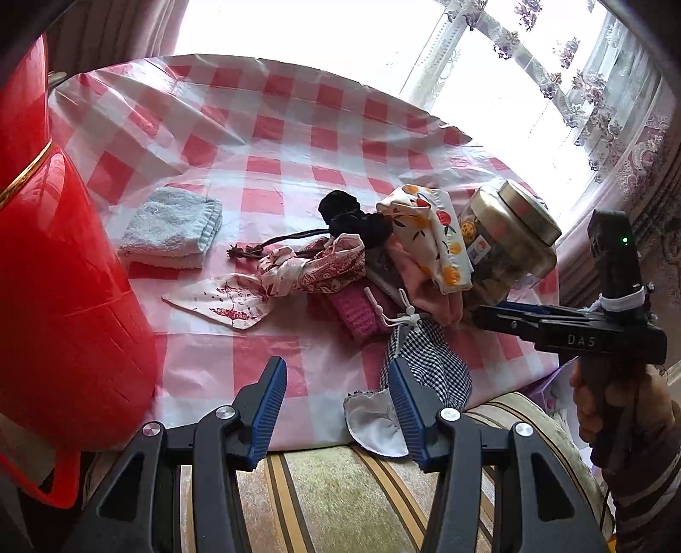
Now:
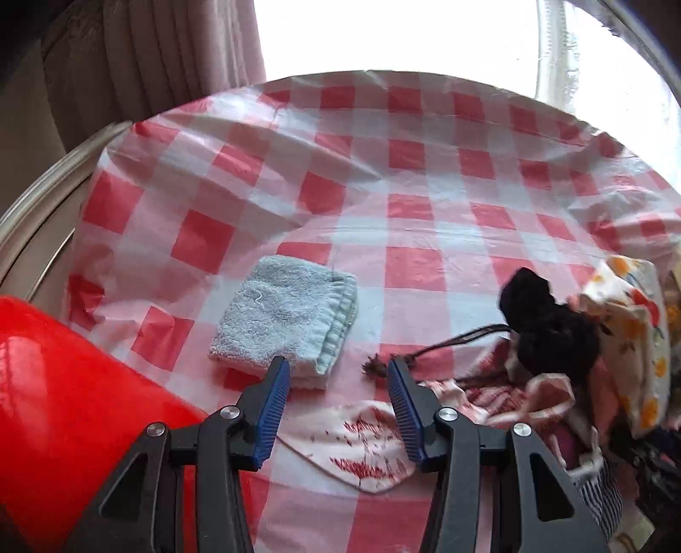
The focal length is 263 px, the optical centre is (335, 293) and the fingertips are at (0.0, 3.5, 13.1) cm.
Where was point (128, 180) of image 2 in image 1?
[66, 120]
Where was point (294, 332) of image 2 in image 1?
[181, 228]
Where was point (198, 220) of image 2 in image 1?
[109, 160]
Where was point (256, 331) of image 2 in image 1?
[155, 229]
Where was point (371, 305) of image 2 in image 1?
[231, 221]
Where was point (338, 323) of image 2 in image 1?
[210, 226]
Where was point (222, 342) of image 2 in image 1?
[131, 238]
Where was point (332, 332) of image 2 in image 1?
[206, 230]
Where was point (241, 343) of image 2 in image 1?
[145, 236]
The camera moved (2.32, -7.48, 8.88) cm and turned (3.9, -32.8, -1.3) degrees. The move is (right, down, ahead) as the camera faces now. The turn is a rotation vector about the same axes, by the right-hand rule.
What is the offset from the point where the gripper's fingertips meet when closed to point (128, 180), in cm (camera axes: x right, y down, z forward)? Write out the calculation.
In image 1: (66, 120)
Lens distortion: too large to triangulate
Depth ≈ 18.5 cm
Right of the camera ≈ -20.9 cm
Down from the camera ≈ -11.5 cm
From the fingertips = (right, down, depth) - fingertips = (-20.9, -11.5, 18.5) - (0.0, 3.5, 13.1) = (-20.9, -15.0, 5.4) cm
Between the fingers? no
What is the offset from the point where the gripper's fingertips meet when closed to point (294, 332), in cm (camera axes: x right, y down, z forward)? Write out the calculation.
In image 1: (181, 228)
Lens distortion: too large to triangulate
Depth ≈ 17.5 cm
Right of the camera = (x - centre x) × depth / focal length = (294 - 335) × 17.5 / 263 = -2.7 cm
Down from the camera = (y - centre y) × depth / focal length = (332 - 293) × 17.5 / 263 = 2.6 cm
From the fingertips = (right, down, depth) - fingertips = (-2.7, 2.6, 17.5) - (0.0, 3.5, 13.1) = (-2.7, -0.9, 4.4) cm
Between the fingers? no
